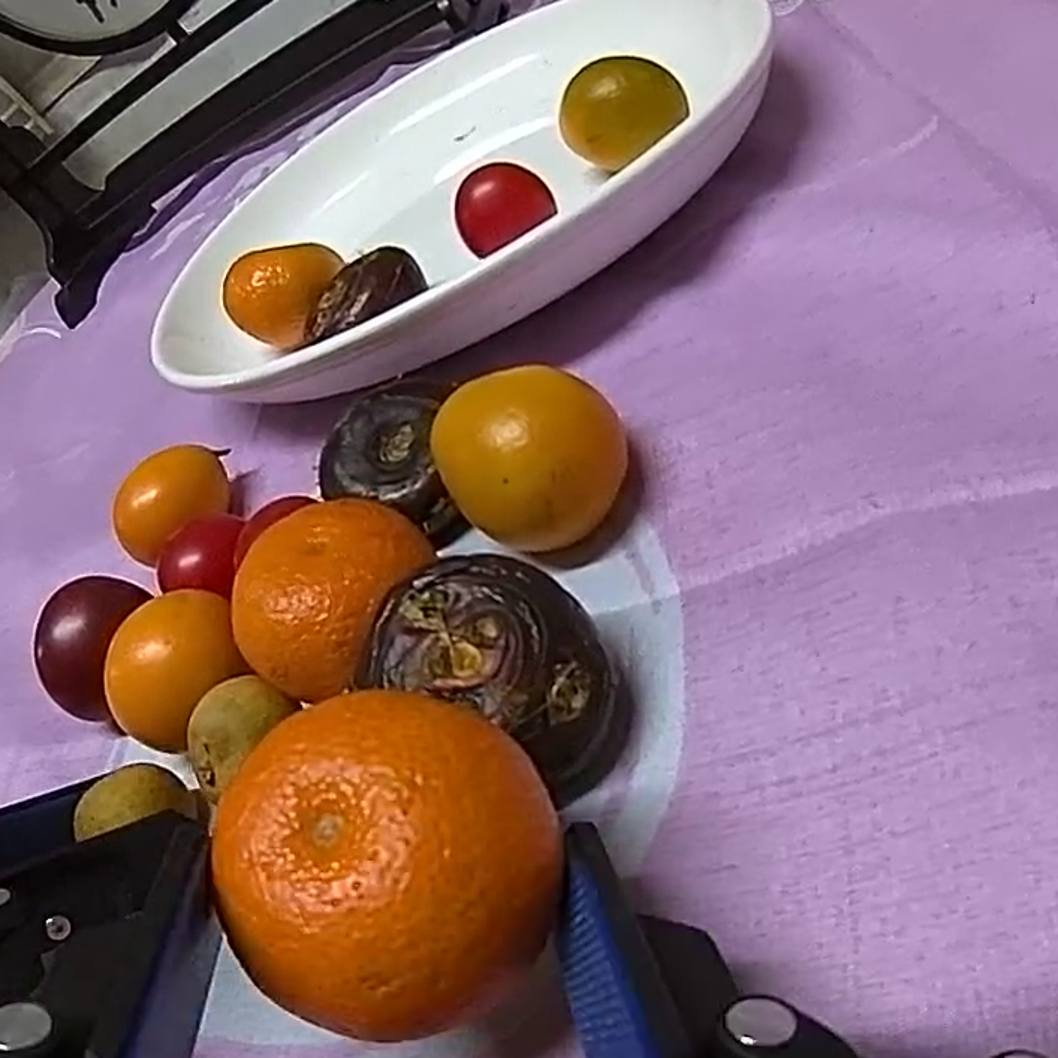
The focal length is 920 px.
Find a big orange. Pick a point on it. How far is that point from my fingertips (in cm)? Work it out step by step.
Where the fingertips would meet: at (401, 871), depth ≈ 12.9 cm
Big orange: at (385, 831), depth ≈ 10.6 cm
Forward = object depth - fingertip depth = 10.6 - 12.9 = -2.3 cm
Right of the fingertips ≈ -0.2 cm
Down from the fingertips ≈ -1.2 cm
Total distance = sqrt(forward^2 + right^2 + down^2) = sqrt((-2.3)^2 + (-0.2)^2 + (-1.2)^2) = 2.6 cm
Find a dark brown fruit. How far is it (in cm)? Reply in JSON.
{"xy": [484, 635], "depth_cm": 15.0}
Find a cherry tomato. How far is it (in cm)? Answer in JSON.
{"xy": [500, 196], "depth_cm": 24.1}
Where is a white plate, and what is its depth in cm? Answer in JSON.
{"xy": [376, 175], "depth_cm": 38.8}
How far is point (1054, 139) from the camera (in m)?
0.161
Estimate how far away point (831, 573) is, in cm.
14.4
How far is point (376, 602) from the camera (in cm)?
17.4
